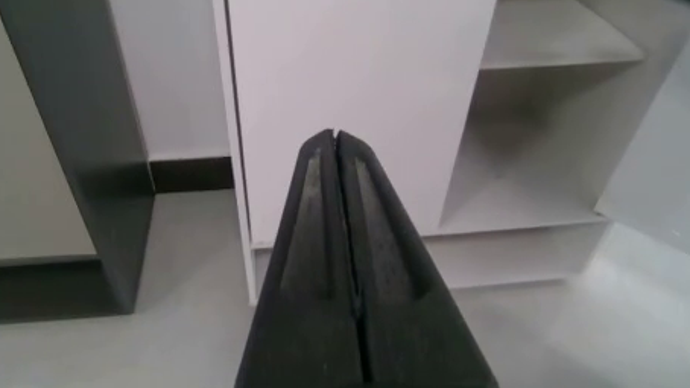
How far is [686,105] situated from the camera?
20.54 inches

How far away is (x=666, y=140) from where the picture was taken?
21.65 inches

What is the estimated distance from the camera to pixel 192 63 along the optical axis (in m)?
0.632

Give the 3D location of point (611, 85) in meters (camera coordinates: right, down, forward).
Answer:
(0.306, -0.126, 0.600)

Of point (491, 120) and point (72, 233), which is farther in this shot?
point (491, 120)

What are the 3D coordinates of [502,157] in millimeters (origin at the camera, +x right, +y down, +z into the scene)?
(212, -51, 701)

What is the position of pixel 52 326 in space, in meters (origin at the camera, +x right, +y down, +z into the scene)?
(-0.367, 0.166, 0.597)

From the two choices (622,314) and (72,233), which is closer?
(72,233)

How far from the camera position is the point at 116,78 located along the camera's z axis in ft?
1.914

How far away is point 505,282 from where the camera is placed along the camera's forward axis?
69.2cm

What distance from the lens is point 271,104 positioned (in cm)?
44.5

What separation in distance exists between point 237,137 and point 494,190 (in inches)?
13.95

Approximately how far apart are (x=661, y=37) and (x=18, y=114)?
0.616 metres

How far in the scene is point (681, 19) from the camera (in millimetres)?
497

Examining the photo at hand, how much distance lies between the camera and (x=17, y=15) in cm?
35.5

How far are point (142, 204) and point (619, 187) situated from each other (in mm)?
606

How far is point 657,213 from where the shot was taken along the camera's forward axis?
1.975ft

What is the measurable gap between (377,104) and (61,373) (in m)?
0.476

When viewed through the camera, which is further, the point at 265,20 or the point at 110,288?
the point at 110,288

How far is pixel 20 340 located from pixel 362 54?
53.4 centimetres

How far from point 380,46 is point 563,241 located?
1.410 ft
